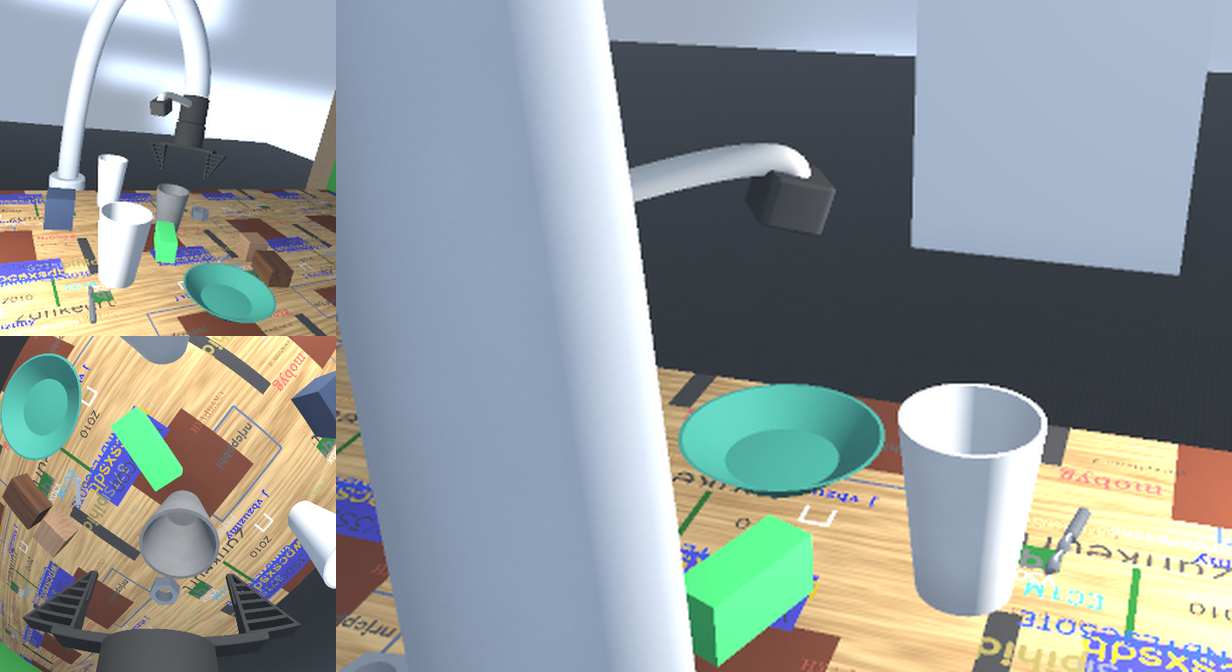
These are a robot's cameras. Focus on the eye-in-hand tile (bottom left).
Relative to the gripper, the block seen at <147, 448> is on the left.
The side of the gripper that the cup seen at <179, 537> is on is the right.
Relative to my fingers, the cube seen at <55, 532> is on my left.
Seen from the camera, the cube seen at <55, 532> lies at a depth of 24.4cm.
